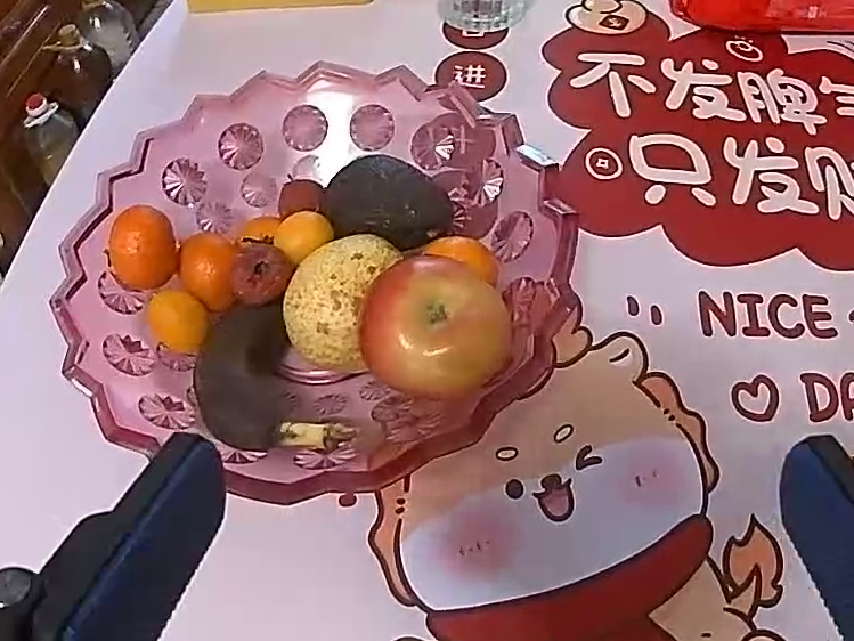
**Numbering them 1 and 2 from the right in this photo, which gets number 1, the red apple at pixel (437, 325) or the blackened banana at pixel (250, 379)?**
the red apple

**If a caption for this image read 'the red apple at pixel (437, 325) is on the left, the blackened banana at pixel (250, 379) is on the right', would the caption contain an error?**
yes

